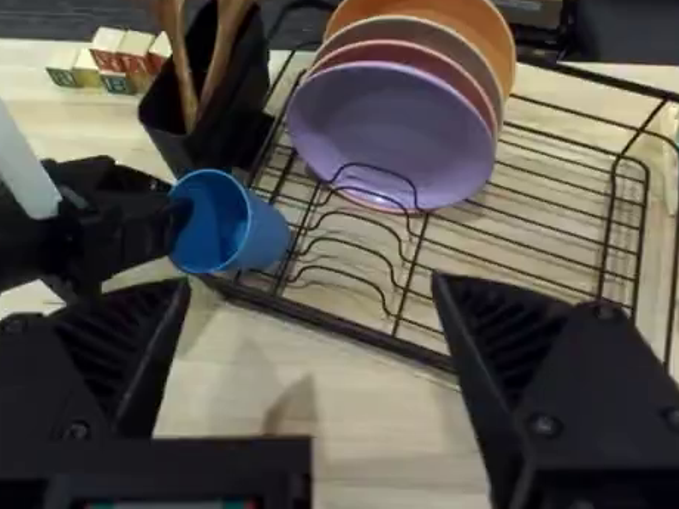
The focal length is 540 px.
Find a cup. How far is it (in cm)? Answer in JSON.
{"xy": [242, 248], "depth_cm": 38.7}
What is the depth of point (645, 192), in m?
0.523
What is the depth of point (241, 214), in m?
0.444
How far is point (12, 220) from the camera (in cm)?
29.7
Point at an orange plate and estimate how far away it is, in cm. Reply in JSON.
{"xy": [442, 0], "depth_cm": 45.4}
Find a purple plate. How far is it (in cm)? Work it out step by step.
Position in the image: (390, 133)
Edge pixels: (294, 94), (488, 177)
Size in the image = sqrt((488 - 294)**2 + (177 - 94)**2) = 211 px
Real size ~ 17.2 cm
Distance = focal length * real size / size in the image = 540 * 17.2 / 211 = 44.0 cm
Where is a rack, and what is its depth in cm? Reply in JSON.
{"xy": [551, 233], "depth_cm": 52.0}
